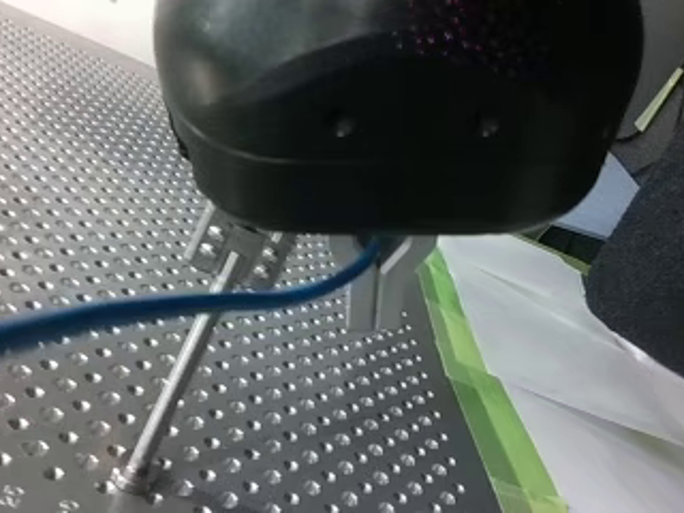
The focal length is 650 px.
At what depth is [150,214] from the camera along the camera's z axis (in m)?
0.463

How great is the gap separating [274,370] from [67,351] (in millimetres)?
114

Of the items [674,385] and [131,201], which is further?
[674,385]

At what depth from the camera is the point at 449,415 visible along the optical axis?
41.2cm

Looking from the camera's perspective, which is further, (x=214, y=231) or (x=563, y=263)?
(x=563, y=263)

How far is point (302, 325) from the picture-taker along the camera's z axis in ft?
1.403

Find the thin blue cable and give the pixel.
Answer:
[82, 321]

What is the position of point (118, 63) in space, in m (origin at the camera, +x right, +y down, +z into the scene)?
(-0.255, -0.220, 0.745)

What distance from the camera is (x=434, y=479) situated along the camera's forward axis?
1.142 ft

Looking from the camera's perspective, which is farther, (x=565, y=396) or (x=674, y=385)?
(x=674, y=385)

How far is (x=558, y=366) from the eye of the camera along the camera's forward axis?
0.584m

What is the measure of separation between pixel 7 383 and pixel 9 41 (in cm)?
49.5

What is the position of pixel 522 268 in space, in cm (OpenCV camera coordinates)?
(22.1, 1.5, 80.0)

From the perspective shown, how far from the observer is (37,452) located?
0.253 meters

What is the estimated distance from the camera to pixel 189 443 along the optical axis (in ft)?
0.949

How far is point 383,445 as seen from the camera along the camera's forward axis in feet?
1.155

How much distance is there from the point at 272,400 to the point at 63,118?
0.339 m

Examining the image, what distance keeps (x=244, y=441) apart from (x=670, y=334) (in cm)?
63.3
